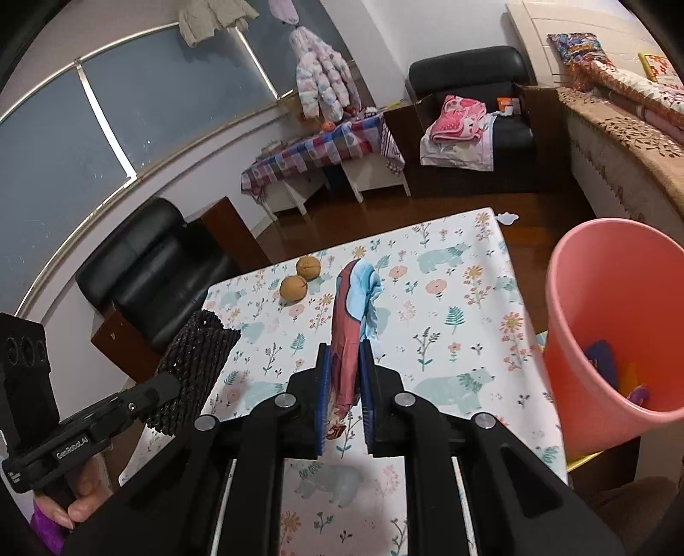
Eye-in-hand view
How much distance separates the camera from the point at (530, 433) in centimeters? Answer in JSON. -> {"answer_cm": 12.5}
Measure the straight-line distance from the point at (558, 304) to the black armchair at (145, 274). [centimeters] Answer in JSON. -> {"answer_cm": 162.5}
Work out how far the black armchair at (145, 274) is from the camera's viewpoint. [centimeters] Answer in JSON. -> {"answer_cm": 116.9}
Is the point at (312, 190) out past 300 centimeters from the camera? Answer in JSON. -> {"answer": false}
